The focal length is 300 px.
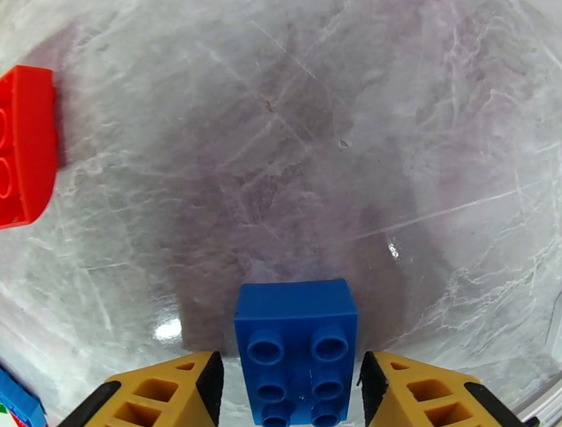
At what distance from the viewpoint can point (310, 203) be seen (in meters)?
0.08

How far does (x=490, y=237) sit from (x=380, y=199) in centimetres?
4.5

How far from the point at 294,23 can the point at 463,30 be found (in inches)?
2.13

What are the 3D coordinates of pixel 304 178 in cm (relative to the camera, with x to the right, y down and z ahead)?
(0.6, -0.9, 8.1)

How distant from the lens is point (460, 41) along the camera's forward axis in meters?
0.07

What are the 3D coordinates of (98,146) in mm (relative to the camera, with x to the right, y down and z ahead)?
(-57, -21, 79)

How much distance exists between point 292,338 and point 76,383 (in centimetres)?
13.2

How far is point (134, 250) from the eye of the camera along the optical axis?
87 mm

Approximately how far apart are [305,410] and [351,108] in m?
0.09

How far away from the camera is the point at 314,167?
0.08 meters

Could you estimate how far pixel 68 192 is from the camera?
8.3cm

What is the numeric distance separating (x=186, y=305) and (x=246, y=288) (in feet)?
0.08

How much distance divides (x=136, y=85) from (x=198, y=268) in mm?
58

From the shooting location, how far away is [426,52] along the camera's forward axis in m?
0.07

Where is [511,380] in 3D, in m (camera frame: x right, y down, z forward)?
(0.128, 0.093, 0.106)

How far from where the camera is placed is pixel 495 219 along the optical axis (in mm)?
83

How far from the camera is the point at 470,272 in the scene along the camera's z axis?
88 mm

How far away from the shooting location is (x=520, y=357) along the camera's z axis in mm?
101

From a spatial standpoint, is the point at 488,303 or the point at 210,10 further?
the point at 488,303

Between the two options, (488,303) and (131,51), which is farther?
(488,303)
